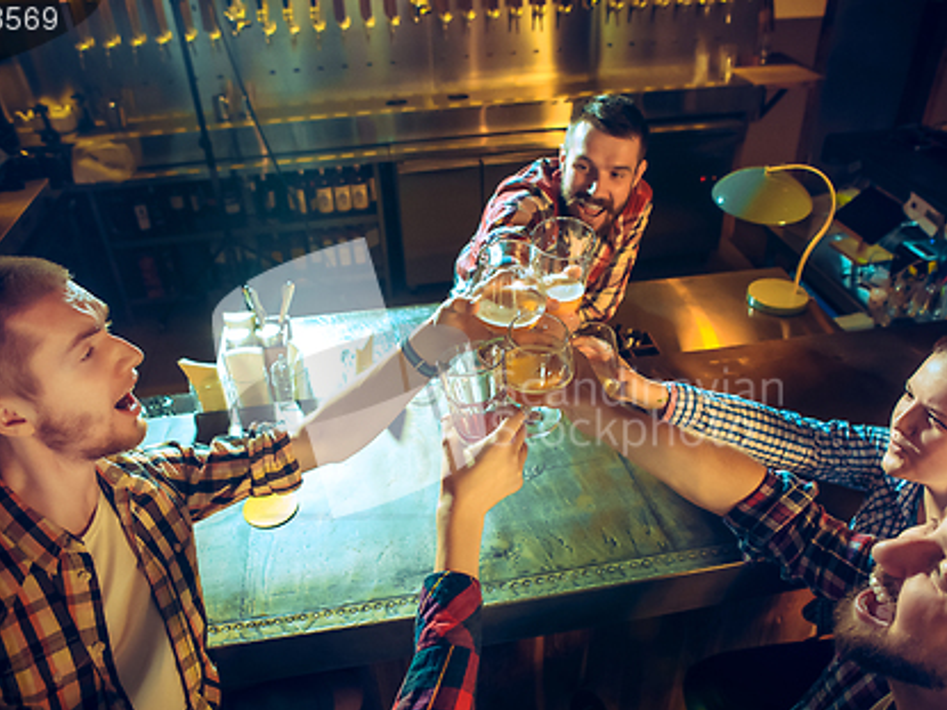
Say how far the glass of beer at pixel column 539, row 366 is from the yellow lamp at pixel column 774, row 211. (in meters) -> 0.7
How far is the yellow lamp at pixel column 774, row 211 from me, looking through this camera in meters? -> 1.6
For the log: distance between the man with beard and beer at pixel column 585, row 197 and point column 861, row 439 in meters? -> 0.8
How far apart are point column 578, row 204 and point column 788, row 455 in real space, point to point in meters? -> 0.7
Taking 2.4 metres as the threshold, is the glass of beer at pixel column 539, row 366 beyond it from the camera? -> nope
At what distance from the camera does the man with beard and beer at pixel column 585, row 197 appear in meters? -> 1.7
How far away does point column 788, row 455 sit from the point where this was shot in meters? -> 1.3
